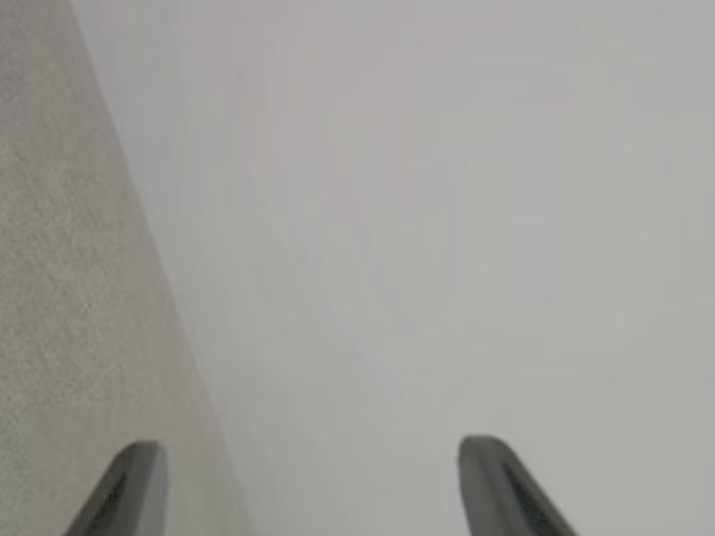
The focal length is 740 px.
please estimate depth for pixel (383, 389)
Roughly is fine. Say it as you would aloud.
Seventy centimetres.
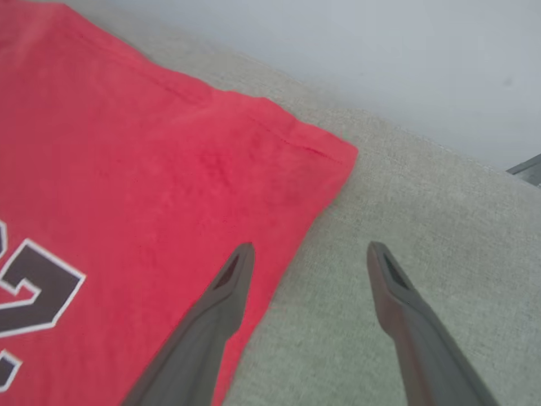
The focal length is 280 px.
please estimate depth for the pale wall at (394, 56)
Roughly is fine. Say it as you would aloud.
Twenty-eight centimetres.
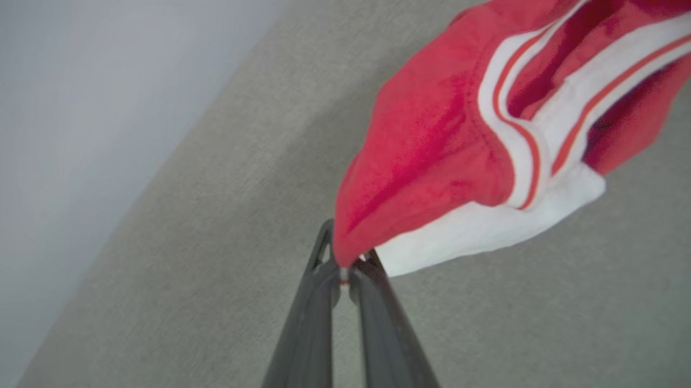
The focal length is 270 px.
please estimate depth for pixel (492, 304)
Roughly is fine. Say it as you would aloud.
Twenty-two centimetres.
